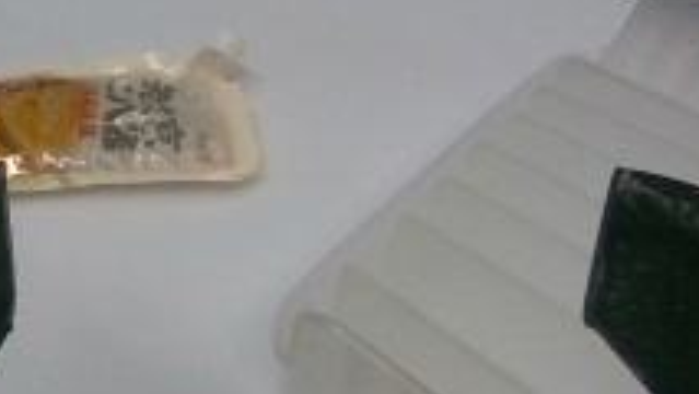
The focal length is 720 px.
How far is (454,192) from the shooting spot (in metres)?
0.261

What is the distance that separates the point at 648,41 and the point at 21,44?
312 millimetres

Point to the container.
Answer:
(575,270)

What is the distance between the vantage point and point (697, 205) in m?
0.086

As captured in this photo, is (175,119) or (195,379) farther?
(175,119)

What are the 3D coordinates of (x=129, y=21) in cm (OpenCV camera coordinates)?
(-13.0, -10.4, 40.5)

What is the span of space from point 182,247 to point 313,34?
0.181 meters

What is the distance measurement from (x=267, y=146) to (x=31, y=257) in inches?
4.83

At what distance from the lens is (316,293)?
224mm

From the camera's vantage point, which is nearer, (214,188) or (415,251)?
(415,251)

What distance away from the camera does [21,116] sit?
0.303 meters

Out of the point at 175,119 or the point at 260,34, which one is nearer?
the point at 175,119

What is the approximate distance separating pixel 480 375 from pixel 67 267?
6.26 inches

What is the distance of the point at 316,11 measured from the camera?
438mm

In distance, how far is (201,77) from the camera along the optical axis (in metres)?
0.353

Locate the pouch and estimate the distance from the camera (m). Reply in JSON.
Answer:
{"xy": [77, 126], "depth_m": 0.304}

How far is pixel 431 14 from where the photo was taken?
1.481ft

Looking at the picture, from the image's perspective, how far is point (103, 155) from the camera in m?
0.298

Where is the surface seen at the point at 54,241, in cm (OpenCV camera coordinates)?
(-12.2, 1.9, 28.1)
